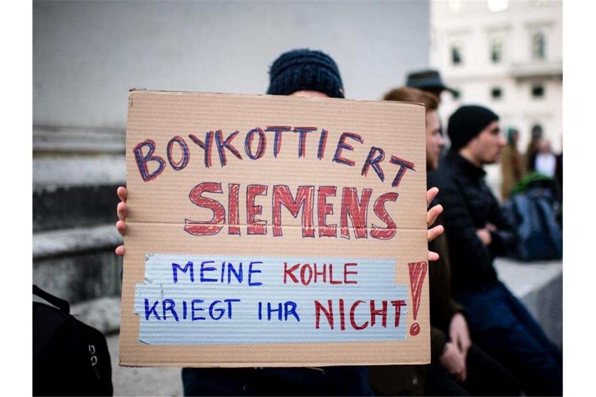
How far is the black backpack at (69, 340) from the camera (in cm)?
140.2
